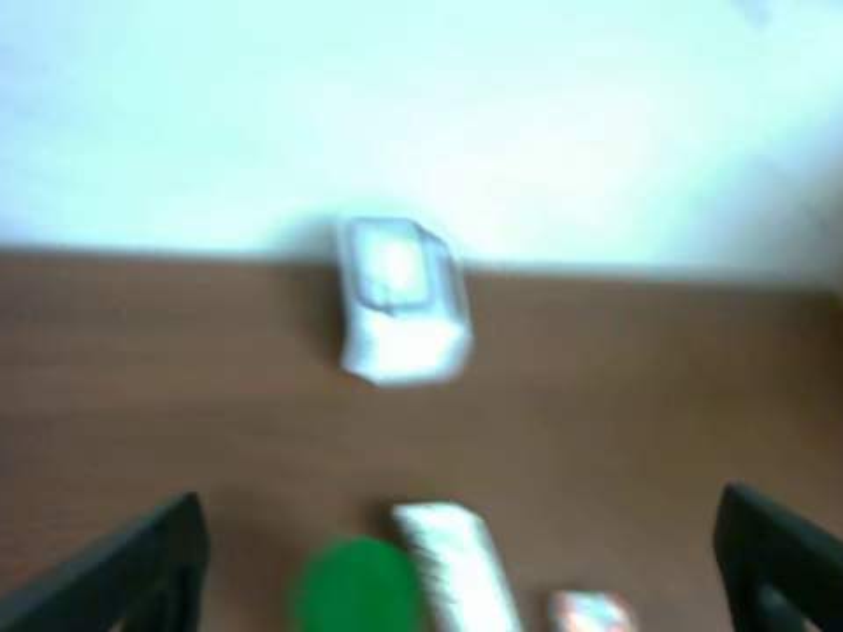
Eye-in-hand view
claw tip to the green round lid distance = 258 mm.
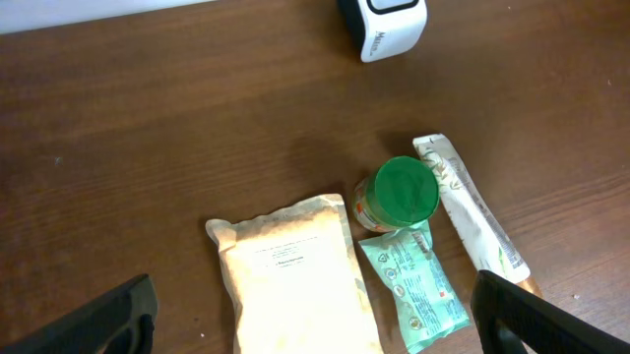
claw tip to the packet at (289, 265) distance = 237 mm.
